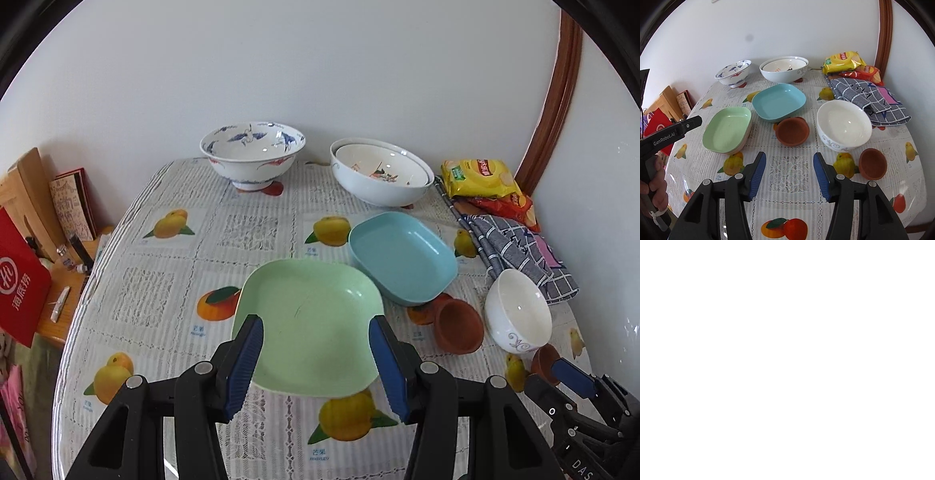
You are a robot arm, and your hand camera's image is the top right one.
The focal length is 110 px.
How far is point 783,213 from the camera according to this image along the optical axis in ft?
0.527

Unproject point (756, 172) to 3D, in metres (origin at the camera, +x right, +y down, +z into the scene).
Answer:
(-0.027, 0.037, 0.084)

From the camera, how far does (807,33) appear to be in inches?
15.24

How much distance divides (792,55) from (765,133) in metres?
0.416

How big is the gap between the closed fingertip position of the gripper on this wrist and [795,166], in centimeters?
10.2

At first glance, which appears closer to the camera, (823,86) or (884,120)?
(884,120)

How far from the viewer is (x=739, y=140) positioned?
0.261m

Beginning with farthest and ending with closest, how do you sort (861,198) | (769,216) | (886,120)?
1. (886,120)
2. (769,216)
3. (861,198)

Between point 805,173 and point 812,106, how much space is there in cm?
19.0

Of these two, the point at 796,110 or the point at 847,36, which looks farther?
the point at 847,36

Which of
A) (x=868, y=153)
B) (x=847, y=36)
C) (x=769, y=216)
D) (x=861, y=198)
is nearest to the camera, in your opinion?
(x=861, y=198)

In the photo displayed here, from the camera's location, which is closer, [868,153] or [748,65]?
[868,153]

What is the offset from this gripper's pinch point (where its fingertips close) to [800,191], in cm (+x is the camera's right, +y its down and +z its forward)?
(1.8, 8.5, 5.6)

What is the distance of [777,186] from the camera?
0.195 meters

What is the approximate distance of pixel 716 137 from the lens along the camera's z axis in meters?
0.274

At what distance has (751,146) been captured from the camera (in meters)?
0.258

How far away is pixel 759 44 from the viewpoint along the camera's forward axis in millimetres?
428

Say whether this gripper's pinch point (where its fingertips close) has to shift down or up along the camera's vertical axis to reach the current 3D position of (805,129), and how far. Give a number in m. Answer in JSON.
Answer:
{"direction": "up", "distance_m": 0.028}

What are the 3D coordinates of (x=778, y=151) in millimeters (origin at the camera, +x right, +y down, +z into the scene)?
(-26, 55, 245)

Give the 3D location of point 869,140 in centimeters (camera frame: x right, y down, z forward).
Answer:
(20.1, 3.6, 23.6)

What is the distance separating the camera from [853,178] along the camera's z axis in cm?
18.7

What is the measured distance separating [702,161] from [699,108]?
11.36 inches

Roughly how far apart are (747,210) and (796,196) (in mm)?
101

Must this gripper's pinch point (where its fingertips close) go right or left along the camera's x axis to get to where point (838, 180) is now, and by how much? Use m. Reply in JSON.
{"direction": "right", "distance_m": 0.034}

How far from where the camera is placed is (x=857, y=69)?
373 millimetres

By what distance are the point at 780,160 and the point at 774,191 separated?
67 mm

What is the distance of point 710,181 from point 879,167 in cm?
27.3
